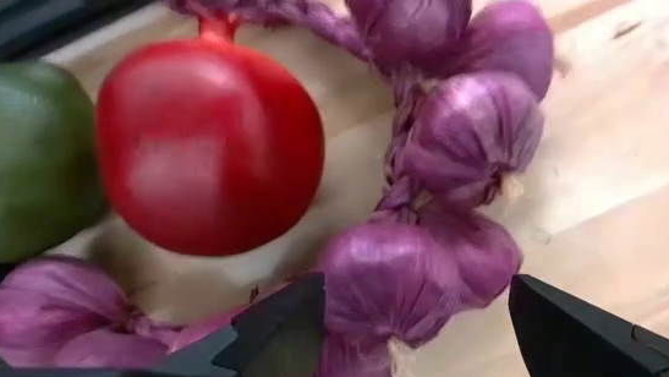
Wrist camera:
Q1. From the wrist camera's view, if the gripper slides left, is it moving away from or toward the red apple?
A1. toward

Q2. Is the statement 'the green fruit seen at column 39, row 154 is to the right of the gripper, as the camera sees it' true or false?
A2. false

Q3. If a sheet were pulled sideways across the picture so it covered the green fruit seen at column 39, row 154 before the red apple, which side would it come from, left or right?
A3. left

